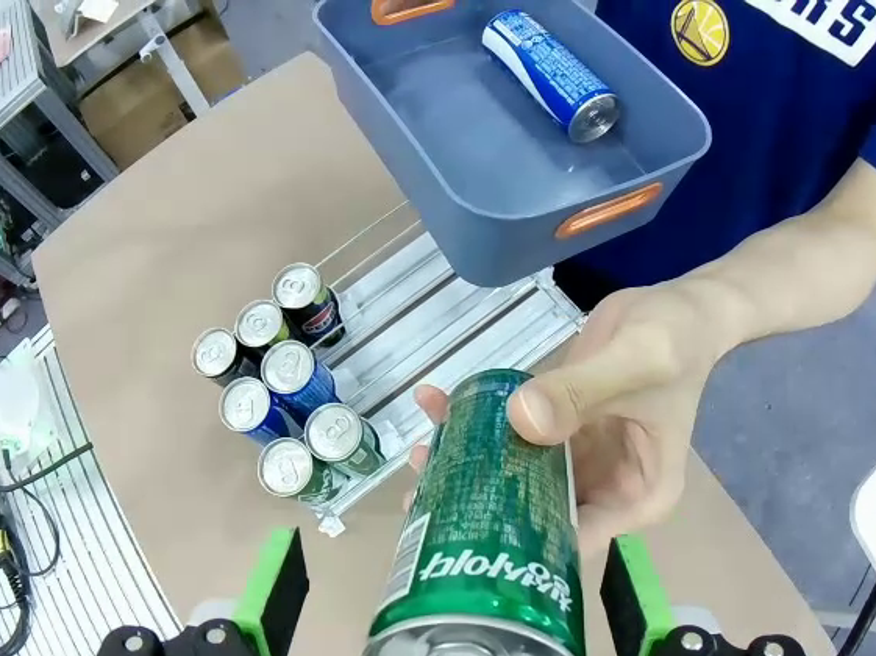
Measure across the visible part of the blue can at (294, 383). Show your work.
True size ≈ 4.9 cm
Edges: (278, 397), (319, 363)
Size in the image = √((319 − 278)² + (397 − 363)²) = 53 px
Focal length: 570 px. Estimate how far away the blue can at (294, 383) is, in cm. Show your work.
Depth = focal length × true size ÷ size in the image = 570 × 4.9 ÷ 53 = 52.7 cm
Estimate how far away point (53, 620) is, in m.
0.715
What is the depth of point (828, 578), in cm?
132.5
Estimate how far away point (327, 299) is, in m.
0.564
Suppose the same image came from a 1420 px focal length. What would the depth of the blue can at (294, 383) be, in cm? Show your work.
Depth = focal length × true size ÷ size in the image = 1420 × 4.9 ÷ 53 = 131.3 cm
